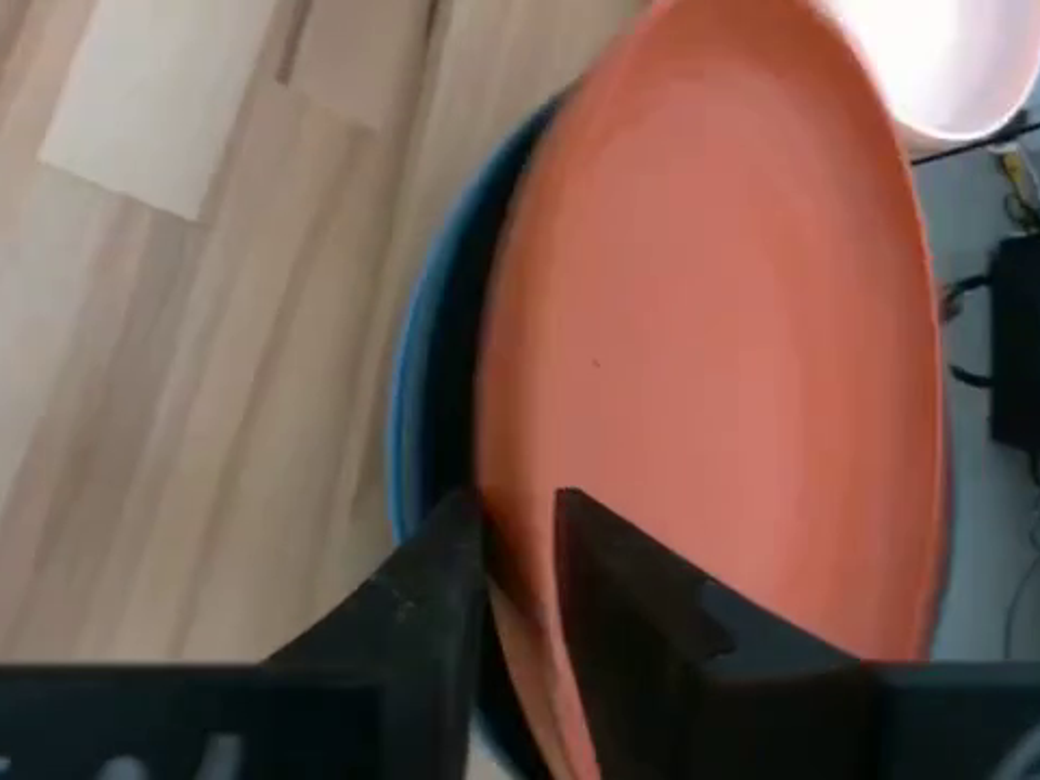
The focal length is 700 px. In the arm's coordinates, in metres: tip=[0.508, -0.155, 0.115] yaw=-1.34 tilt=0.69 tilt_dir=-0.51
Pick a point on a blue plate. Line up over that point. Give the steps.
Blue plate: at (430, 412)
Going straight down, the gripper lands at: (526, 513)
Error right in the picture ≈ -0.008 m
Error up in the picture ≈ 0.016 m
Picture right, in the arm's axes = (cos(yaw), sin(yaw)) = (cos(-1.34), sin(-1.34)) = (0.229, -0.973)
Picture up, in the arm's axes = (-sin(yaw), cos(yaw)) = (0.973, 0.229)
Move = error right × picture right + error up × picture up = -0.008 × (0.229, -0.973) + 0.016 × (0.973, 0.229) = (0.014, 0.011) m
Target = tip + move = (0.508, -0.155) + (0.014, 0.011) = (0.522, -0.144) m
Length of the move = √(0.014² + 0.011²) = 0.018 m
Lined up to begin with (within 0.02 m)? 0.018 < 0.02, so yes
